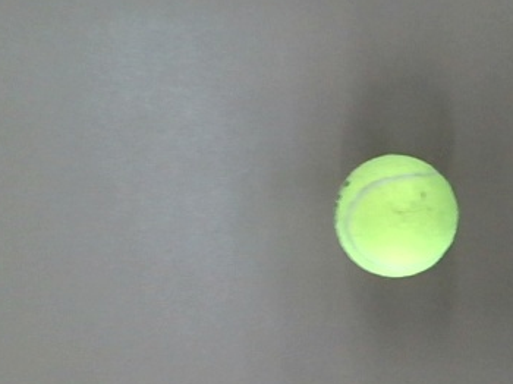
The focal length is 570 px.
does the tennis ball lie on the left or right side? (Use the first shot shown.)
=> right
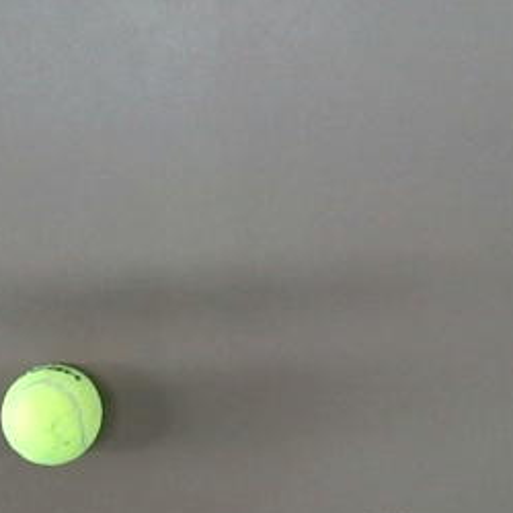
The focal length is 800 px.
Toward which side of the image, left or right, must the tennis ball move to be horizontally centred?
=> right
